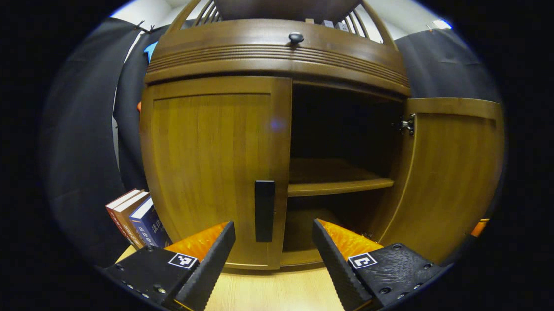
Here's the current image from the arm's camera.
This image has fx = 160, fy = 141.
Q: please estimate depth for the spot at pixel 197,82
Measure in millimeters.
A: 198
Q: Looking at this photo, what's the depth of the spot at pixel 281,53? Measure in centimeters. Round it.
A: 20
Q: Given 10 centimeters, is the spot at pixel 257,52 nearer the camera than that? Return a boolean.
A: false
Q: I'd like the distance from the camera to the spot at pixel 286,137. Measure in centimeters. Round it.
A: 24
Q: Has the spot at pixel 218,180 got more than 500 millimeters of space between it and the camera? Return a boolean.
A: false
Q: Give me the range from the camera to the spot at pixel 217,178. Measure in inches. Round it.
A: 10
